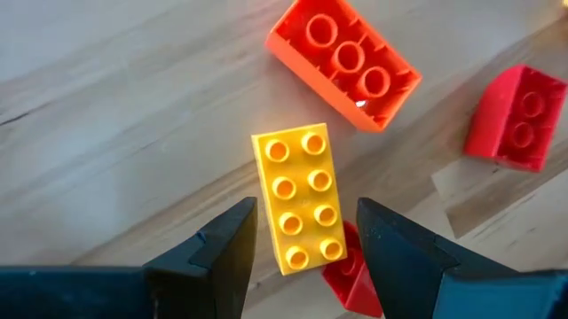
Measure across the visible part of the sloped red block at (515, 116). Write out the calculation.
Physical size ≈ 5.0 cm
Edge pixels: (501, 164), (531, 67)
Size in the image = √((531 − 501)² + (164 − 67)²) = 102 px
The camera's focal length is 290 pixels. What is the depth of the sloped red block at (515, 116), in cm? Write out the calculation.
Depth = focal length × physical size / size in the image = 290 × 5.0 / 102 = 14.2 cm
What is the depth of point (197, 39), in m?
0.129
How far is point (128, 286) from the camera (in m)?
0.035
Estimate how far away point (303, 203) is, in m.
0.123
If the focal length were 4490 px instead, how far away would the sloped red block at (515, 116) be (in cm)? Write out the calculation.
Depth = focal length × physical size / size in the image = 4490 × 5.0 / 102 = 220.1 cm
